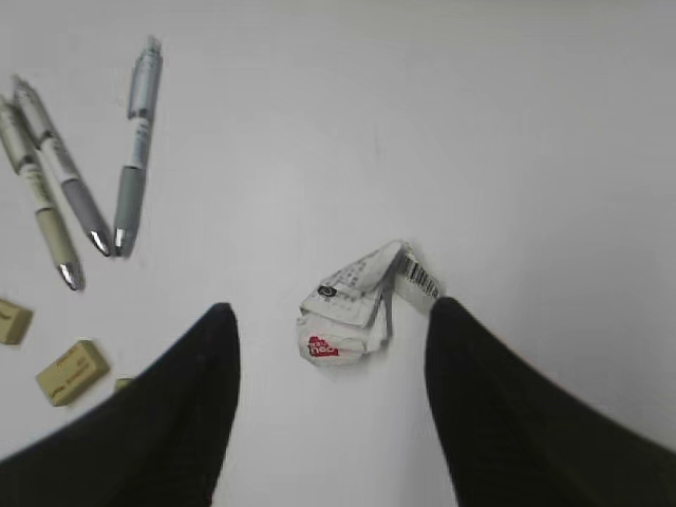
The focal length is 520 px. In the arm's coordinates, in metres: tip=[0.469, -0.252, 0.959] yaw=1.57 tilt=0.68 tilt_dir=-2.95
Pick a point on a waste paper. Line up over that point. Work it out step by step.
Waste paper: pixel (359, 300)
Going straight down, the gripper lands at: (374, 352)
Gap right in the picture ~ -0.006 m
Gap up in the picture ~ 0.026 m
Picture right, in the arm's axes = (cos(yaw), sin(yaw)) = (cos(1.57), sin(1.57)) = (0.001, 1.000)
Picture up, in the arm's axes = (-sin(yaw), cos(yaw)) = (-1.000, 0.001)
Move = gap right * picture right + gap up * picture up = -0.006 * (0.001, 1.000) + 0.026 * (-1.000, 0.001) = (-0.026, -0.006) m
New position = tip + move = (0.469, -0.252) + (-0.026, -0.006) = (0.443, -0.258) m
Distance to move = sqrt((-0.026)**2 + (-0.006)**2) = 0.027 m
Lined up to begin with (within 0.02 m)? 0.027 >= 0.02, so no
